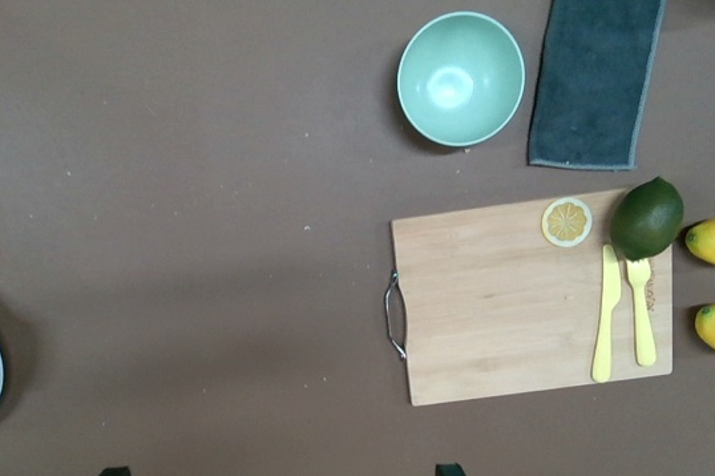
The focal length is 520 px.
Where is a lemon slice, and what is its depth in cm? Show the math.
Position in the image: (565, 224)
Opposite edges: (542, 222), (592, 222)
Size in the image = 592 - 542 = 50 px
Real size ≈ 5.8 cm
Distance = focal length * real size / size in the image = 520 * 5.8 / 50 = 60.3 cm
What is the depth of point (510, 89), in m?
0.549
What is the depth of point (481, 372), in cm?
64.6
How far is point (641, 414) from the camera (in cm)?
66.3
